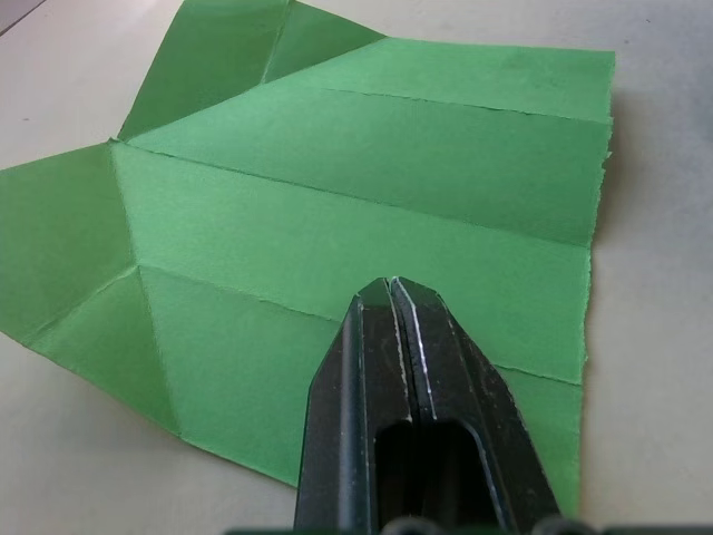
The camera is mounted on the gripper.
closer one? point (504, 210) / point (448, 76)
Tell me briefly. -> point (504, 210)
How far is point (638, 489) from where the picture was taken in mm? A rough figure will do. Tell me briefly. -> Somewhere near 79 millimeters.
How far does the camera sit from point (101, 241) in mm? A rough figure will do. Tell me briefly. -> Maybe 119 millimeters.
